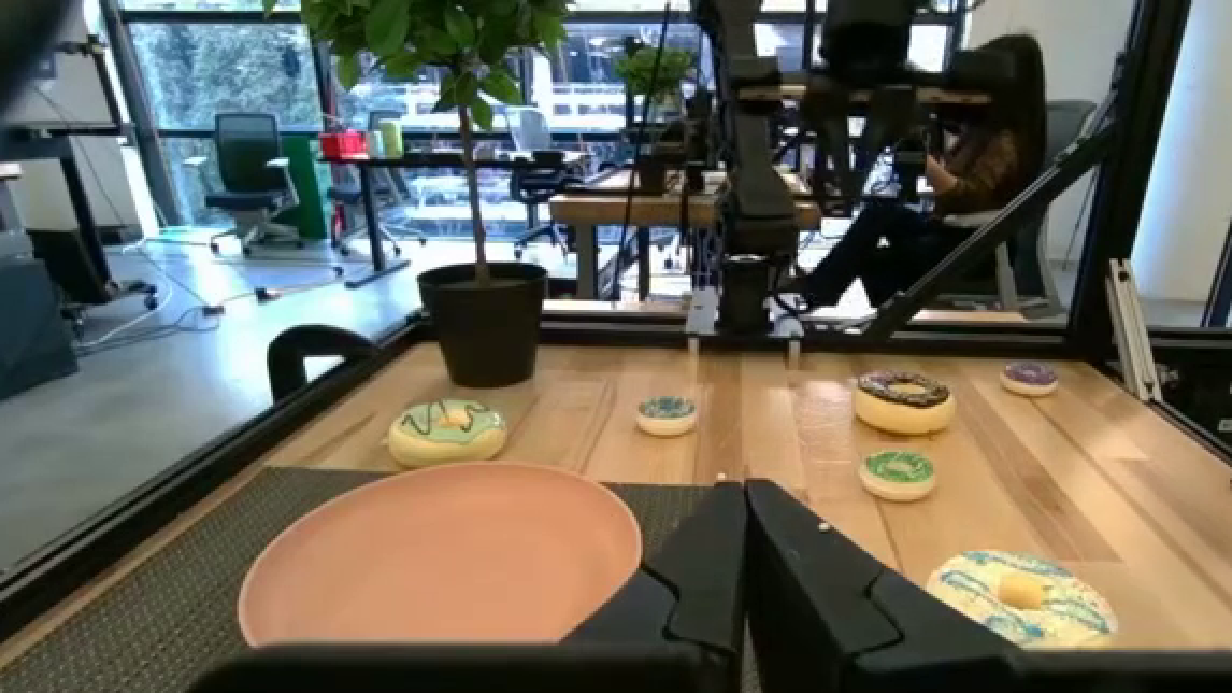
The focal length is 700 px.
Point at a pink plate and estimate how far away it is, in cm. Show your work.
Pixel: (471, 552)
Edges: (260, 555), (638, 551)
Apparent size = sqrt((638 - 260)^2 + (555 - 551)^2) = 378 px
Actual size: about 19.2 cm
Distance from the camera = focal length * actual size / apparent size = 700 * 19.2 / 378 = 35.6 cm
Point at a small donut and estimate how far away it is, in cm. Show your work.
Pixel: (906, 405)
Edges: (854, 403), (953, 403)
Apparent size = 953 - 854 = 99 px
Actual size: about 7.7 cm
Distance from the camera = focal length * actual size / apparent size = 700 * 7.7 / 99 = 54.4 cm
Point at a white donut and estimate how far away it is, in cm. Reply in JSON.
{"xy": [1020, 595], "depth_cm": 33.1}
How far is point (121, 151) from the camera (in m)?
4.081
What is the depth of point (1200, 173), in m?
3.344
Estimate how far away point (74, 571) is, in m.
0.367
